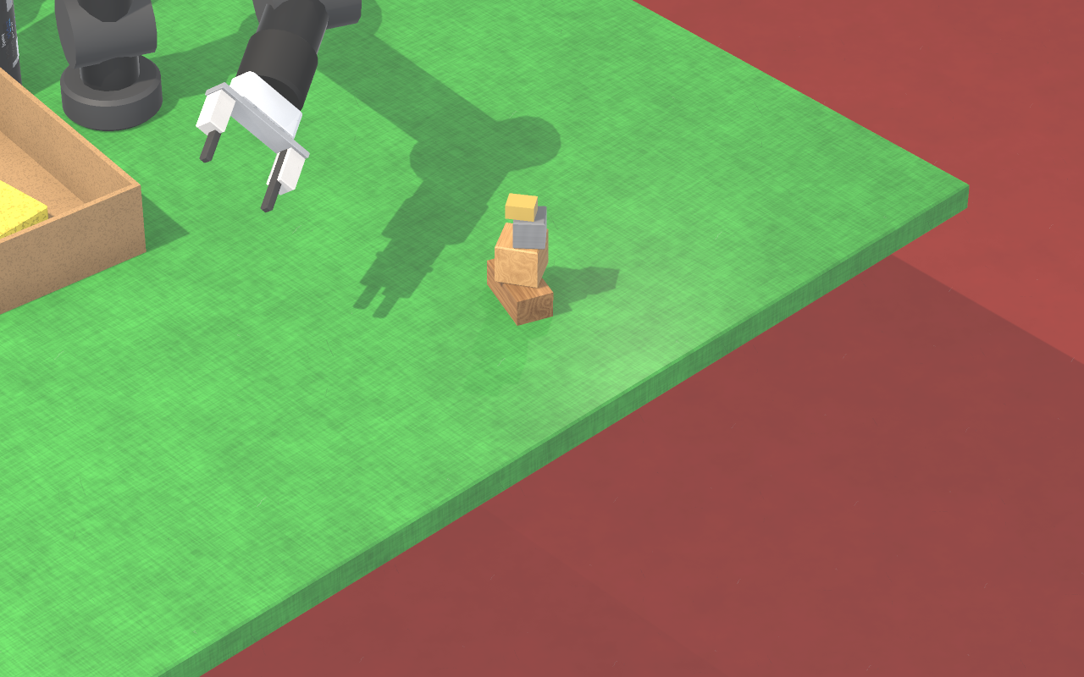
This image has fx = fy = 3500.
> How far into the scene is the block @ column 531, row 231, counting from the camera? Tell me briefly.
Close to 308 cm.
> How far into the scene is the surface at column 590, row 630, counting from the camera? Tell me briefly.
Close to 397 cm.
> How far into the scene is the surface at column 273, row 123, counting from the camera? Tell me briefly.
Close to 300 cm.
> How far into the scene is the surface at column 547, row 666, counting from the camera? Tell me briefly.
Close to 393 cm.
